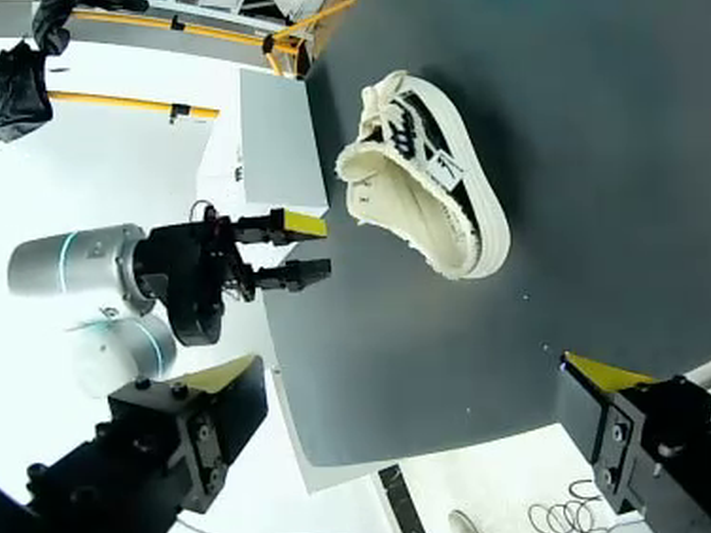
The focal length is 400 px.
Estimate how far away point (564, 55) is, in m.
0.322
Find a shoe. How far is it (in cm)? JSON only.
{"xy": [382, 171], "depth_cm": 39.5}
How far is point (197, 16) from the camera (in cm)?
193.7
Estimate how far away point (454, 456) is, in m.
1.377
